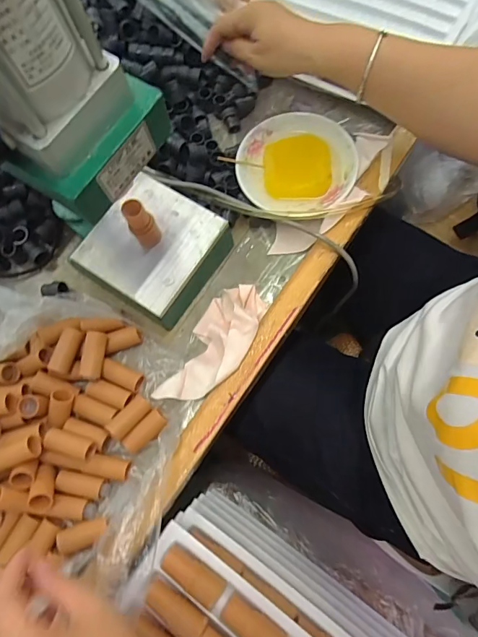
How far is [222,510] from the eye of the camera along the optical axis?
59.4cm

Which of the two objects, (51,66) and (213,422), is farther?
(213,422)

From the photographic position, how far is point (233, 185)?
1.623 ft

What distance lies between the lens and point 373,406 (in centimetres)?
43.1

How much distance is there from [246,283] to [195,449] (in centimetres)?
18.2

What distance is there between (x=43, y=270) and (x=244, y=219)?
24.5 cm

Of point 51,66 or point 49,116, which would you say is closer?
point 51,66

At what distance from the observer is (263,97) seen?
546 millimetres

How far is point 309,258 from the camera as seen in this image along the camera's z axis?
450 mm

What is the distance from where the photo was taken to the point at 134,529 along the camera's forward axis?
1.165 ft

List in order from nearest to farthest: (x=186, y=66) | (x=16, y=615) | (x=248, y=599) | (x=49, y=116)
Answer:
(x=49, y=116)
(x=16, y=615)
(x=248, y=599)
(x=186, y=66)

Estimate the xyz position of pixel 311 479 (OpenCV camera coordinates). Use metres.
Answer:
(0.083, 0.186, 0.485)

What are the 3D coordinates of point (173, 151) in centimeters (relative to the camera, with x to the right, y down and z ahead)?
(-7.5, -19.3, 48.7)

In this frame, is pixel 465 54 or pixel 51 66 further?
pixel 465 54

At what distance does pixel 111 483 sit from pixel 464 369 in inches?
13.07

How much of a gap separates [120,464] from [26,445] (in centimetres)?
8.7

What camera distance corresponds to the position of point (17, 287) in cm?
49.8

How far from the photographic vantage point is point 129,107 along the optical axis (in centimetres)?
27.0

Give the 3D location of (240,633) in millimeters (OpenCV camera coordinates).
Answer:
(2, 264, 353)

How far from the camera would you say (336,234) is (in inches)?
17.88

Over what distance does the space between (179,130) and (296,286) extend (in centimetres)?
24.3

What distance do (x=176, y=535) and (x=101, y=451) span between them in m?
0.11

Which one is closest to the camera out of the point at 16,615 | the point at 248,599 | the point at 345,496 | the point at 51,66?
the point at 51,66
